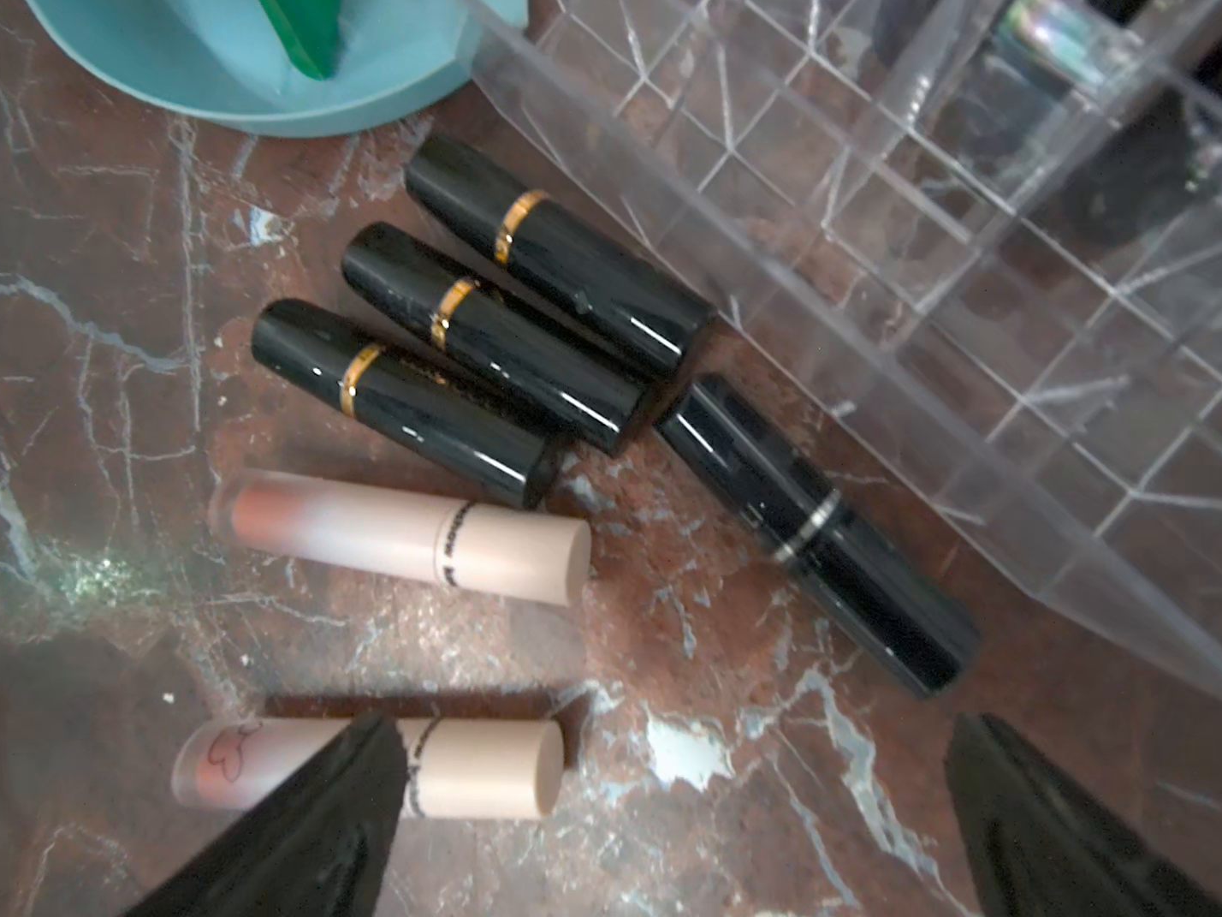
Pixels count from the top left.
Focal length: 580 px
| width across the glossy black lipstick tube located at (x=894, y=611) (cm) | 1.6 |
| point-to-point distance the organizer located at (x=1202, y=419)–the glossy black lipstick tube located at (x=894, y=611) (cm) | 7.9 |
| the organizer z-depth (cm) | 12.4 |
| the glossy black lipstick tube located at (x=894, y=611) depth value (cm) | 11.5 |
